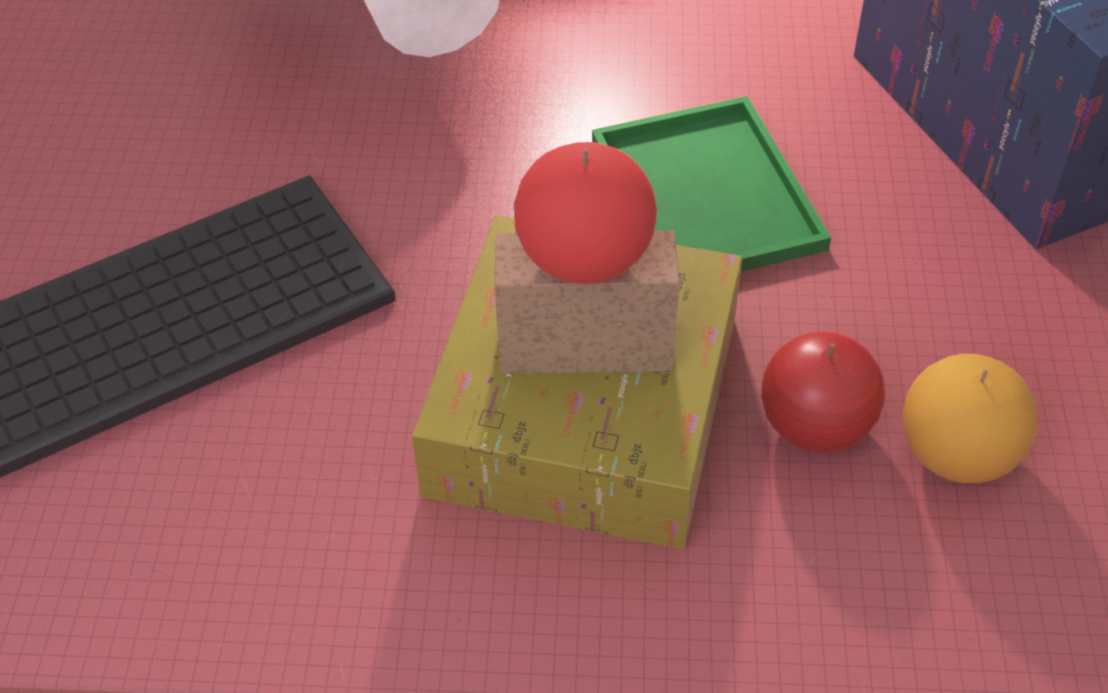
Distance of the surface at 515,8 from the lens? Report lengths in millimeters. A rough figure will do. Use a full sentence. The surface at 515,8 has a depth from the camera of 1190 mm.
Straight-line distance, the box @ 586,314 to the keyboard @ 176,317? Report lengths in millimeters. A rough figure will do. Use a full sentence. The direct distance between the box @ 586,314 and the keyboard @ 176,317 works out to 294 mm.
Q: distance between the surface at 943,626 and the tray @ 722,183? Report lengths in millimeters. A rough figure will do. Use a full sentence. The surface at 943,626 and the tray @ 722,183 are 366 mm apart.
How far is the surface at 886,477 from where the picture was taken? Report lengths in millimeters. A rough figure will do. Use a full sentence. Judging by eye, the surface at 886,477 is 895 mm from the camera.
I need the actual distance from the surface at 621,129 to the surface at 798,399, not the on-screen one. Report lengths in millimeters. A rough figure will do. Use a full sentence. The estimated distance from the surface at 798,399 to the surface at 621,129 is 300 mm.
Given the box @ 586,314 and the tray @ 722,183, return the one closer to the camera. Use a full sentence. Between the box @ 586,314 and the tray @ 722,183, the one more in the foreground is the box.
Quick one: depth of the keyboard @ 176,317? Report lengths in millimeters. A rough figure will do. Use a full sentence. The keyboard @ 176,317 is at a depth of 961 mm.
